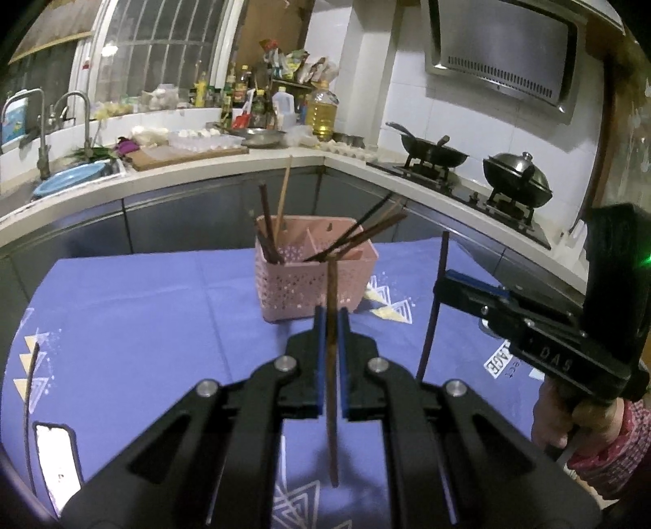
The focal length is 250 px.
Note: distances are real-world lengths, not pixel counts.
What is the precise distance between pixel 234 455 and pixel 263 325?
0.304 metres

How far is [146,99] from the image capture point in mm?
684

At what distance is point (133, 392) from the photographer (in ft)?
0.621

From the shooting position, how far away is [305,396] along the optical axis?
6.7cm

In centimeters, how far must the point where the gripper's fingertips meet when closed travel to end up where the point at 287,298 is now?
20.3

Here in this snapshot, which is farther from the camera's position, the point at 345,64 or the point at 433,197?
the point at 345,64

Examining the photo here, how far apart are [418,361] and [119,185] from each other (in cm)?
70.5

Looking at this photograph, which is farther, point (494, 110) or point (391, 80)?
point (391, 80)

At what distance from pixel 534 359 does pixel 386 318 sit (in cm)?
31.9

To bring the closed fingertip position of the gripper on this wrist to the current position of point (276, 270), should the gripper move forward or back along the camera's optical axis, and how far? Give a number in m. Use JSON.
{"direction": "forward", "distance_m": 0.160}

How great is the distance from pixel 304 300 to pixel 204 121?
1059mm

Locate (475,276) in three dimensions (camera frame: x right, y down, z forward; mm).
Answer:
(379, 48, 578)

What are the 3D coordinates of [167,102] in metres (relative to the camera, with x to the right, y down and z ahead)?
(-0.704, -0.668, 0.758)

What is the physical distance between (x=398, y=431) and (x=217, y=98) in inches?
52.59

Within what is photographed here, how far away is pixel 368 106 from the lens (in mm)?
1172

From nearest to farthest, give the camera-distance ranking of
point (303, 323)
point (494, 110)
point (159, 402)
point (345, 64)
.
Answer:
point (159, 402) < point (303, 323) < point (494, 110) < point (345, 64)

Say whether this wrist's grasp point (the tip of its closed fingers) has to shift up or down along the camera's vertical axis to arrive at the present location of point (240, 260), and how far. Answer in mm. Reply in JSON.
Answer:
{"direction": "up", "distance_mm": 29}

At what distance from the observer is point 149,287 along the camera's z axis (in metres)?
0.331

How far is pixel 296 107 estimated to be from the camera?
1066 mm

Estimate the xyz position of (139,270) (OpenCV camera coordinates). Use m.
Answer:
(-0.342, 0.023, 0.355)

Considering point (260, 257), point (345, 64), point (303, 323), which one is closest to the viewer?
point (260, 257)

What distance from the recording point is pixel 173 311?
0.308m

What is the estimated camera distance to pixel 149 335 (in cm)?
26.1

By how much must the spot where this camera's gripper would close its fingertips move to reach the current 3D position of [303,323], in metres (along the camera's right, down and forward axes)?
(-0.038, 0.060, 0.222)

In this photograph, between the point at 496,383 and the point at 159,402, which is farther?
the point at 496,383

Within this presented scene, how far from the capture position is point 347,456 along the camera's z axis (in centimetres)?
20.4

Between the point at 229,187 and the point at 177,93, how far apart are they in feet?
2.215
